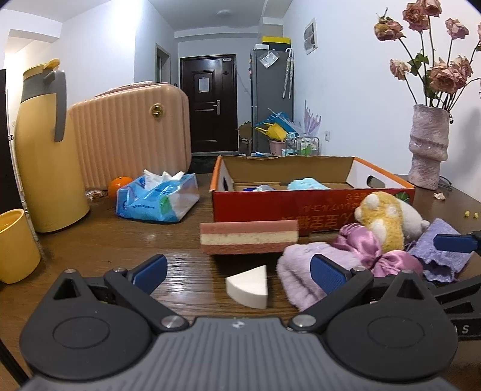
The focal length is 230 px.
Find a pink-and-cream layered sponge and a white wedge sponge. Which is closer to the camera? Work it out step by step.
Pink-and-cream layered sponge: at (249, 238), depth ≈ 22.0 cm
White wedge sponge: at (246, 287), depth ≈ 19.2 cm
Depths: 19.2 < 22.0
Closer: white wedge sponge
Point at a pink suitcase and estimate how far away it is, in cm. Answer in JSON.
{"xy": [132, 135], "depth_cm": 42.9}
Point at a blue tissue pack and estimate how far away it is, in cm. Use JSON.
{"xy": [156, 198], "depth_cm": 34.8}
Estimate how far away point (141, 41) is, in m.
2.16
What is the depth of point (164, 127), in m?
0.43
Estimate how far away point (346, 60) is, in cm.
122.3
